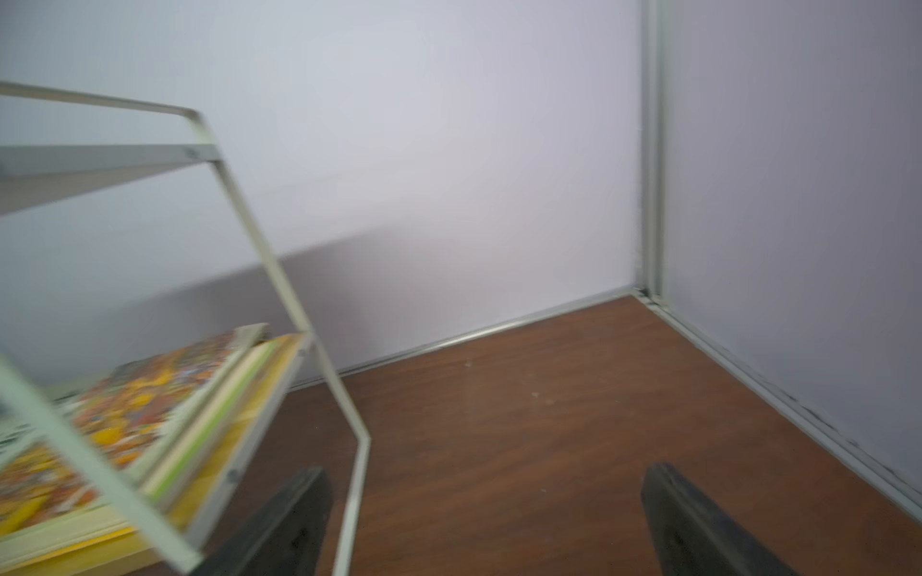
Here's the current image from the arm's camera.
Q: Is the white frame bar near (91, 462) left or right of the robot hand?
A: left
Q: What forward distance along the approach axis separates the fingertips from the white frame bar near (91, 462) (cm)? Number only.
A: 3.2
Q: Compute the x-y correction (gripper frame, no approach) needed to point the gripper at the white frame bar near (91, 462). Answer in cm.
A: 16.8 left and 4.2 down
